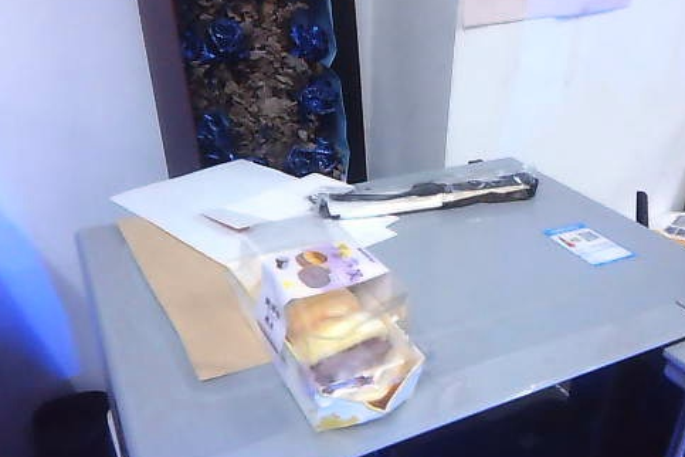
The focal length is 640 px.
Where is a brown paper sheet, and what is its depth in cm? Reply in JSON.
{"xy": [196, 290], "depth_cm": 44.6}
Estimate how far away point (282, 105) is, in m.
0.746
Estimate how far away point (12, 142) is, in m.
0.738
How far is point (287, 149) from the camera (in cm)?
74.9
